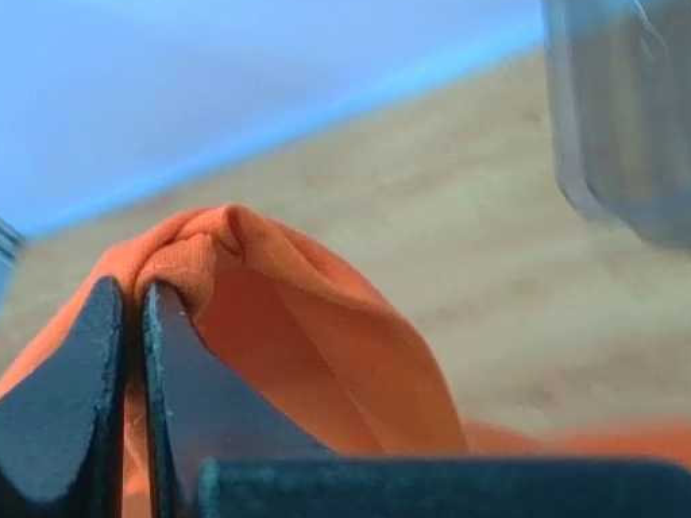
Query: distance from camera to the surface at [467, 139]?
1: 77.5cm 2: 39.0cm 3: 19.6cm 4: 154.1cm
Result: 1
Query: I need to know: is the surface at [633, 296] nearer the camera than the surface at [348, 215] is?
1: Yes 2: No
Result: 1
Query: Ranking the surface at [297, 151] and the surface at [574, 293] by distance from the camera, which comes out farther?
1: the surface at [297, 151] 2: the surface at [574, 293]
Result: 1
Query: Between the surface at [668, 4] and the surface at [311, 82], which is nearer the lens?
1: the surface at [668, 4] 2: the surface at [311, 82]
Result: 1
Query: Please estimate how far the surface at [297, 151] lies from the surface at [574, 293].
1: 34.1cm 2: 66.1cm 3: 128.1cm
Result: 1
